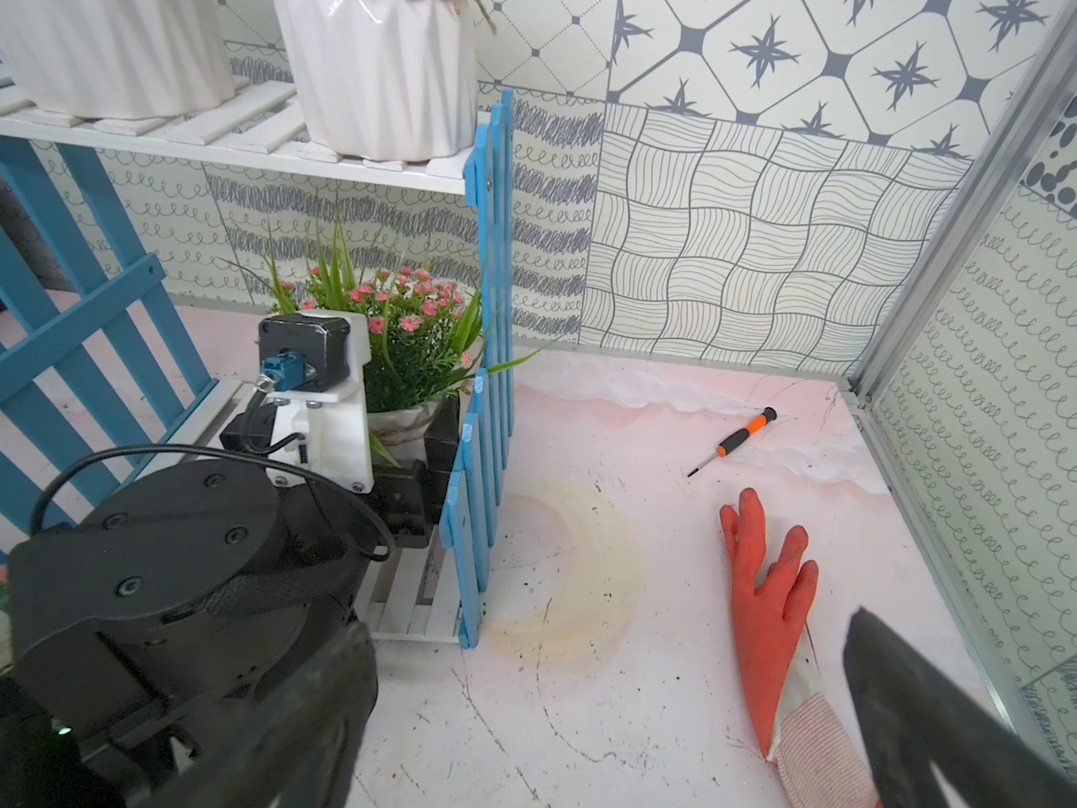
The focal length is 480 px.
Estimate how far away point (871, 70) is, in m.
0.448
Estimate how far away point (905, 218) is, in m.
0.534
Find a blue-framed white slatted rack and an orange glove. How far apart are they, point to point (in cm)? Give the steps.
Blue-framed white slatted rack: pixel (250, 128), depth ≈ 25.6 cm
Orange glove: pixel (769, 610), depth ≈ 36.5 cm
Offset across the image ≈ 42.9 cm
Depth offset = 36.5 - 25.6 = 10.9 cm
Straight-line distance = √(offset across the image² + depth offset²) = √(42.9² + 10.9²) = 44.3 cm
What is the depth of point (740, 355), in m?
0.649
